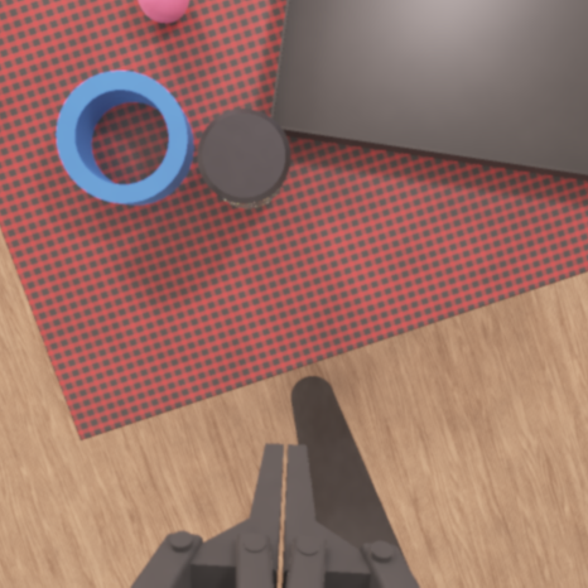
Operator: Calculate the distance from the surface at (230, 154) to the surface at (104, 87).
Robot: roughly 6 inches
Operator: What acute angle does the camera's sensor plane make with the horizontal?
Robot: roughly 7 deg
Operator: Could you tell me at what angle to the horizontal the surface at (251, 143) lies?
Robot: roughly 0 deg
